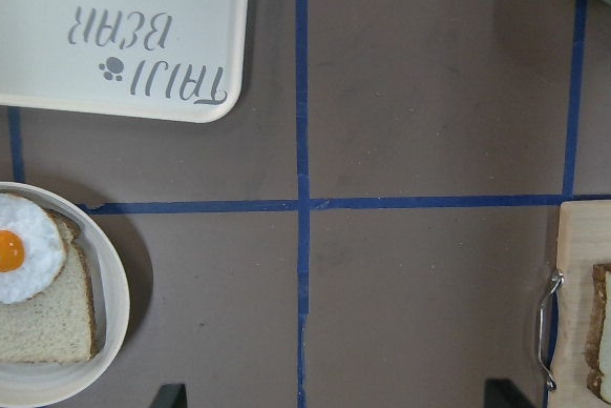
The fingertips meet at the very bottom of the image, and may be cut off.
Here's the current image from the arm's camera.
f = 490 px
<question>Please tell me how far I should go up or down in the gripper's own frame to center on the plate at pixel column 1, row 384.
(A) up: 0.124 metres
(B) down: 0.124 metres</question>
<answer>B</answer>
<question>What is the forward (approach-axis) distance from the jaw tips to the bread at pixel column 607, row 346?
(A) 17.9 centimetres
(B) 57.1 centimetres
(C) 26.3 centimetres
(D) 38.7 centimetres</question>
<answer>C</answer>
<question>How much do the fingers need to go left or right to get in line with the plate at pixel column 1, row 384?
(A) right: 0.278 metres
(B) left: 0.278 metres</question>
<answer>B</answer>
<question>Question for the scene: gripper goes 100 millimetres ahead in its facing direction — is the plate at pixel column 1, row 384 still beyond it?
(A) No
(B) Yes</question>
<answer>B</answer>
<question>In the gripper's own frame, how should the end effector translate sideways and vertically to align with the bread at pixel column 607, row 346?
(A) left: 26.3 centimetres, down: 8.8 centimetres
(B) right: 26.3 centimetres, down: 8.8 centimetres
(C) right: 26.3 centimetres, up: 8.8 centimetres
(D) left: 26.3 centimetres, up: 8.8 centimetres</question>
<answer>B</answer>
